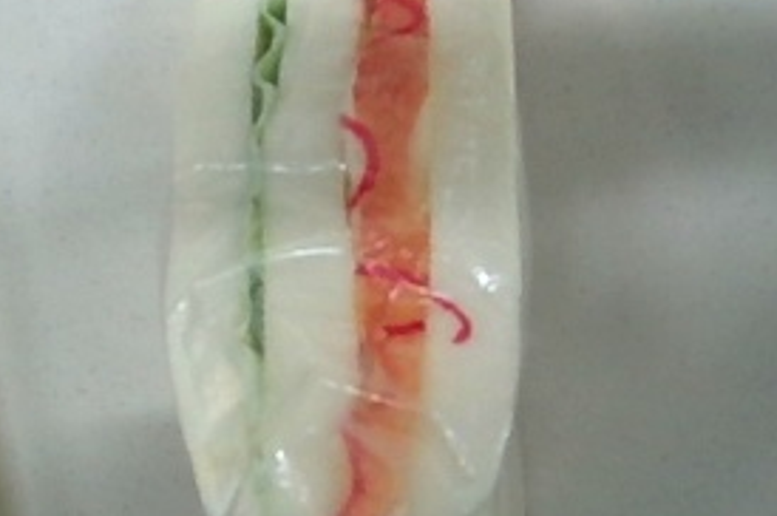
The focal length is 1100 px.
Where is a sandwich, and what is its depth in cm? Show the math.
Location: (350, 327)
Opposite edges: (165, 341), (520, 341)
Apparent span = 520 - 165 = 355 px
Actual span ≈ 4.7 cm
Distance from the camera = focal length × actual span / apparent span = 1100 × 4.7 / 355 = 14.6 cm
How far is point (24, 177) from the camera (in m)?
0.210
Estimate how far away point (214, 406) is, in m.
0.139
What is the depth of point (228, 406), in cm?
13.9
